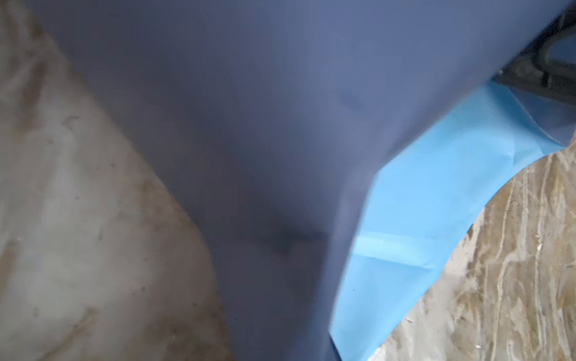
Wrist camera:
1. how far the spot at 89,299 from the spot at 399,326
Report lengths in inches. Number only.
4.1
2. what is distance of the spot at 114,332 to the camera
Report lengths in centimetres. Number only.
8.5
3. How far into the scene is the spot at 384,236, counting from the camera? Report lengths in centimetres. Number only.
12.6
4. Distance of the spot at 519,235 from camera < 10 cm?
no
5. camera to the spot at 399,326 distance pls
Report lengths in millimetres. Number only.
124
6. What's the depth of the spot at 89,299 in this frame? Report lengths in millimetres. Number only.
84
